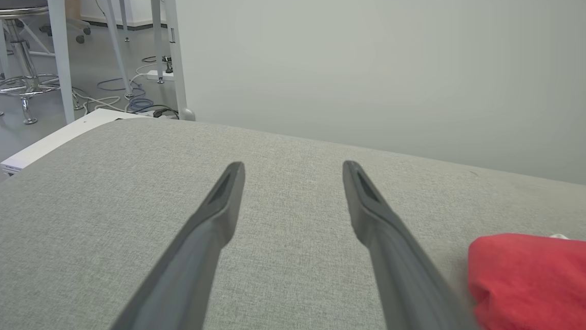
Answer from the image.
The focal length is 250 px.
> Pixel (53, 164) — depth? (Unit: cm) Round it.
30 centimetres
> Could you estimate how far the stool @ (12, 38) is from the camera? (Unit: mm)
885 millimetres
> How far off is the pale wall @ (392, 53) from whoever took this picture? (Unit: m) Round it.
0.53 metres
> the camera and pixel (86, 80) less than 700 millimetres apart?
no
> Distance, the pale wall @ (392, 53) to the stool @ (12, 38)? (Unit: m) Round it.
1.43 metres
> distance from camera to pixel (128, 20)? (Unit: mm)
2455 millimetres
